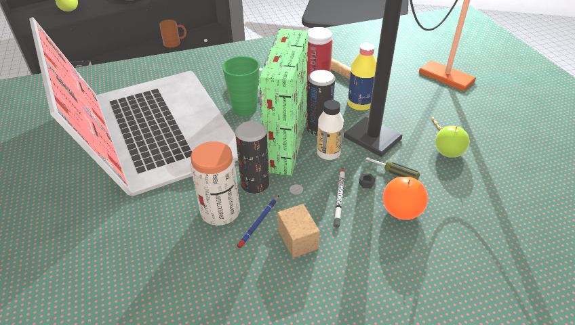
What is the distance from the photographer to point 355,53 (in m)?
1.21

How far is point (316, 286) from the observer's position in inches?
27.54

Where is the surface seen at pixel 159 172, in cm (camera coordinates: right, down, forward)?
(-24.3, 1.9, 86.8)

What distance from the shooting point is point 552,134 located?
96.1cm

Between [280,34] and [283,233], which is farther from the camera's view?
[280,34]

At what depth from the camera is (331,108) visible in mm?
837

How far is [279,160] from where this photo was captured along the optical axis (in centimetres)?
85.4

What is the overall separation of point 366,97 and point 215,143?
1.347ft

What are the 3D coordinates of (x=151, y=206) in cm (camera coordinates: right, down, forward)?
(-24.3, 8.0, 82.1)

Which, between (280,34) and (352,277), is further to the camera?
(280,34)

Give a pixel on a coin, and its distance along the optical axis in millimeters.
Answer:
(296,189), 846 millimeters

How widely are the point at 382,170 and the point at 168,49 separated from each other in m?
1.50

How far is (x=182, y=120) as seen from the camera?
0.98 metres

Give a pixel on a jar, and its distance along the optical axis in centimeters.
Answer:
(215,183), 71.2 centimeters

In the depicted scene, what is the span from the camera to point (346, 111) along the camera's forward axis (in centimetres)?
102.5

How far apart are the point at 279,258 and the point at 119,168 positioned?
0.34 m

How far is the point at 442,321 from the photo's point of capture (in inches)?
25.84

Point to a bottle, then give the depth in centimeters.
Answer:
[362, 78], 97.1 centimeters

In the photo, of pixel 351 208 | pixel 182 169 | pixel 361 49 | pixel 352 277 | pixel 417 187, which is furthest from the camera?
pixel 361 49

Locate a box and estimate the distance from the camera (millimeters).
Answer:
(298, 230), 719 millimeters

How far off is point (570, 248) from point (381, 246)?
0.31 m
